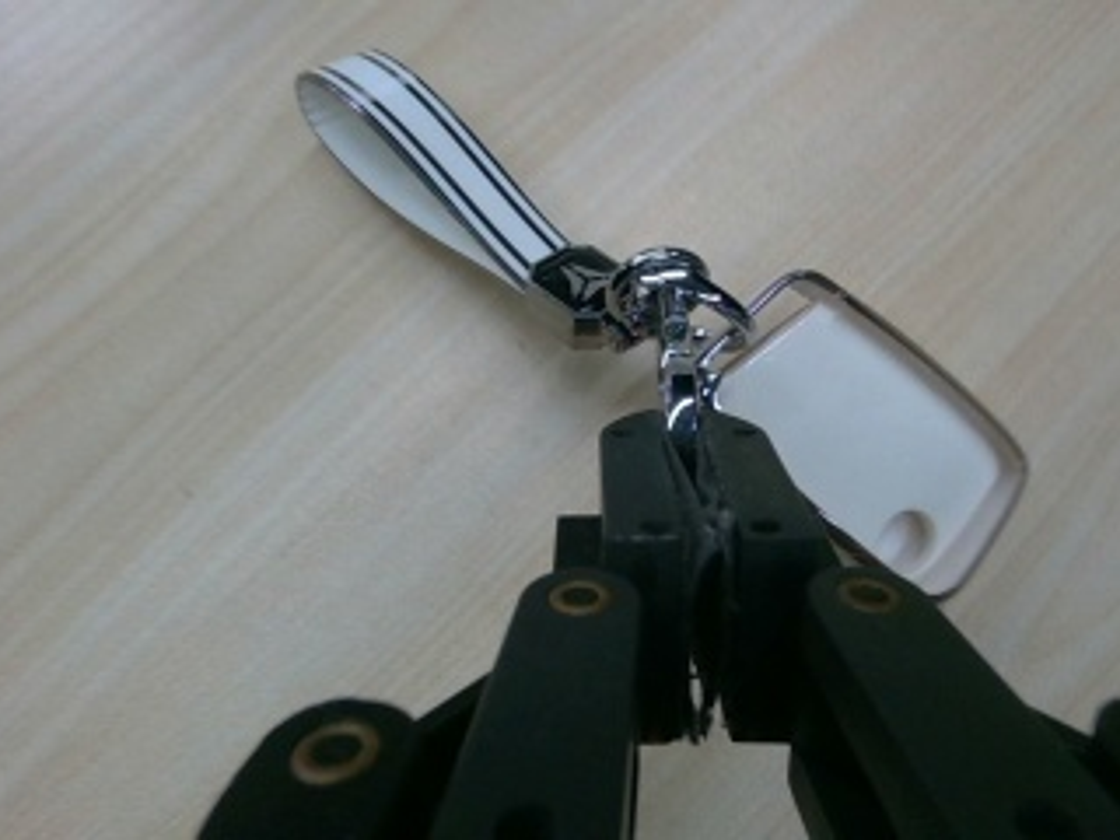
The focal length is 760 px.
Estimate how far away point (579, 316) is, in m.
0.14
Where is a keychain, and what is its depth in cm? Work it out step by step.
Location: (908, 463)
Edges: (299, 91), (1007, 516)
Apparent size = sqrt((1007 - 299)^2 + (516 - 91)^2) = 826 px
Actual size ≈ 17.9 cm
Depth = focal length * actual size / apparent size = 760 * 17.9 / 826 = 16.5 cm
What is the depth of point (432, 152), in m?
0.15
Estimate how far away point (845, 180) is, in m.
0.17
